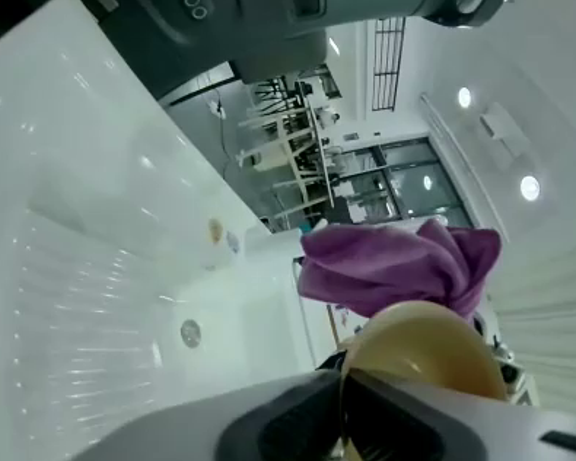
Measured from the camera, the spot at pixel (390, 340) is 11.4 cm away.
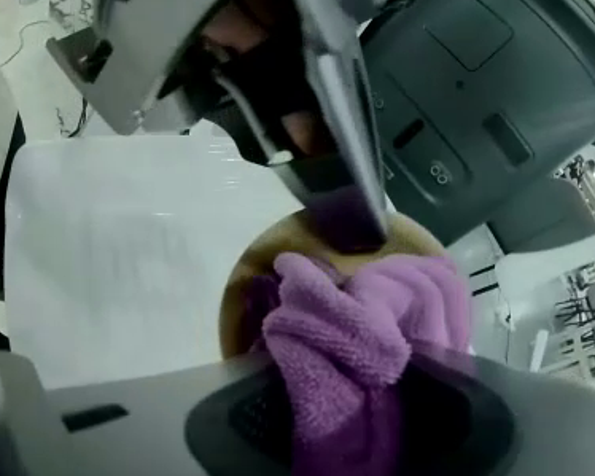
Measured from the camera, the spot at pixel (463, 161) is 39.2 cm away.
